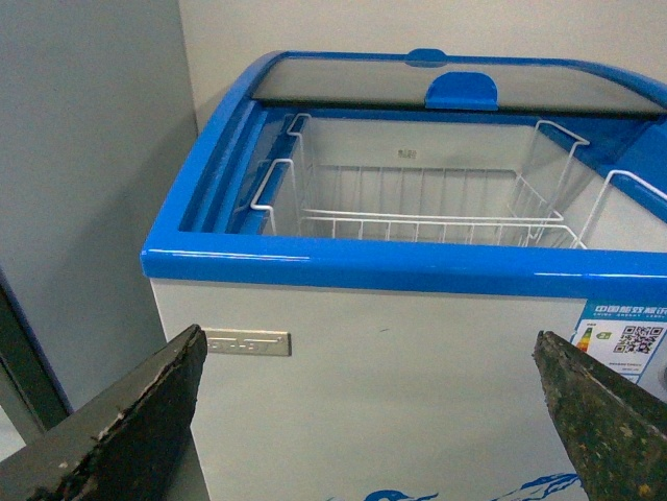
Camera-to-grey panel at (83, 188) range in cm? 50.2 cm
Less than 20 cm from the camera: is that where the point at (424, 267) is? True or false? false
Need to know the nearer one: the point at (150, 409) or the point at (63, 209). the point at (150, 409)
I want to know how far the point at (610, 147) is from the grey panel at (83, 188). Answer in cm. 67.3 cm
Are the camera and the point at (90, 450) more than 7.7 cm apart? True or false? false
is the point at (227, 445) closer than 20 cm to the camera
True or false? false
